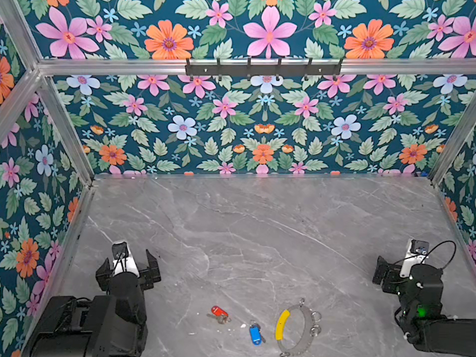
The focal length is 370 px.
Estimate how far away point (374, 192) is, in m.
1.19
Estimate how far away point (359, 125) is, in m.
1.12
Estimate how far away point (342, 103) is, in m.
1.06
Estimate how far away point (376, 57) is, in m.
0.94
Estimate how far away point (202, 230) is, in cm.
109.8
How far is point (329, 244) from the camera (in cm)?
107.4
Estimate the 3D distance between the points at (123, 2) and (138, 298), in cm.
66.7
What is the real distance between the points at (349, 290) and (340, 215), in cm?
25.8
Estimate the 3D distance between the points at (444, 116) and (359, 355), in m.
0.74
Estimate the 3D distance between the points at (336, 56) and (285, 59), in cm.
13.4
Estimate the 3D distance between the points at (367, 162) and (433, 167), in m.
0.23
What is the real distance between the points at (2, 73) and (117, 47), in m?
0.27
